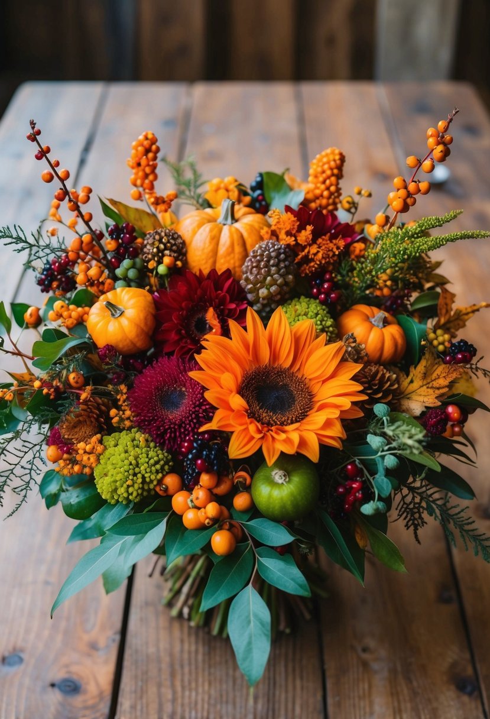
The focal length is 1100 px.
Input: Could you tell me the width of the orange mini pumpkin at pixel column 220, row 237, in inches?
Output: 3.0 inches.
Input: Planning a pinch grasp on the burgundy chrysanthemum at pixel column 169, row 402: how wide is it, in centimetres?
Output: 7.6 centimetres.
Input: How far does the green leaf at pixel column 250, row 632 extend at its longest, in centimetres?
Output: 7.6 centimetres.
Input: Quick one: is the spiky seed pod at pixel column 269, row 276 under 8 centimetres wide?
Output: Yes.
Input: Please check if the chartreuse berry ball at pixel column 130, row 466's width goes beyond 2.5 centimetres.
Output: Yes.
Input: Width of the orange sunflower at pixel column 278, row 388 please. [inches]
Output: 5.6 inches.
